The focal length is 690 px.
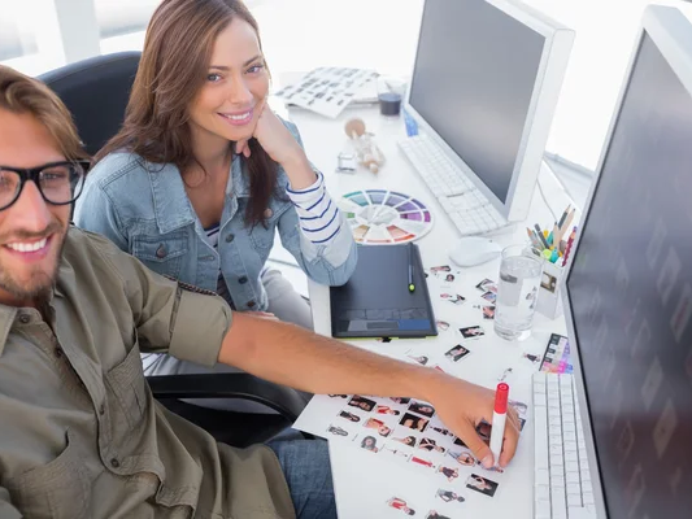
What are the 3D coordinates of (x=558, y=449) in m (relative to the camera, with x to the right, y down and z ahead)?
(0.32, 0.29, 1.04)

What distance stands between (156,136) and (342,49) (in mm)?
2886

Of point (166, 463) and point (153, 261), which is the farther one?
point (153, 261)

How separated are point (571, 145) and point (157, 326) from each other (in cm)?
156

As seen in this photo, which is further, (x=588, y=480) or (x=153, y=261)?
(x=153, y=261)

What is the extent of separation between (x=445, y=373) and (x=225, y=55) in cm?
77

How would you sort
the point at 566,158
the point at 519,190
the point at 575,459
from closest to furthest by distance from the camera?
the point at 575,459 < the point at 519,190 < the point at 566,158

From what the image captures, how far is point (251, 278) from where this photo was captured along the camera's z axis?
164cm

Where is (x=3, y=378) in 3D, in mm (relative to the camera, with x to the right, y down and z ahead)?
(-461, 160, 924)

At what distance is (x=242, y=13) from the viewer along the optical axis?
56.3 inches

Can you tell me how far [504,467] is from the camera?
3.44 feet

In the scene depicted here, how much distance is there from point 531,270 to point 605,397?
1.70ft

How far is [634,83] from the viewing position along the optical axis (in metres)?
0.91

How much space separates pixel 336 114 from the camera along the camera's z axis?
87.6 inches

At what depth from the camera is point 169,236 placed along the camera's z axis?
148 centimetres

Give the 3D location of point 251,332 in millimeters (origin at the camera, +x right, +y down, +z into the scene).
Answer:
(-178, 138, 1293)

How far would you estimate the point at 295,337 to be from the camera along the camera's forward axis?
1281 mm

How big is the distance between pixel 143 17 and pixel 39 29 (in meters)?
1.10

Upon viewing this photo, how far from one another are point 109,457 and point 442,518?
515 mm

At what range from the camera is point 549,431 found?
3.52ft

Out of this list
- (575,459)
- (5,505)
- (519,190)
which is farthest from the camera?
(519,190)

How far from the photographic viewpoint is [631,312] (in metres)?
0.81

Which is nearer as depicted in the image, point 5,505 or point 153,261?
point 5,505
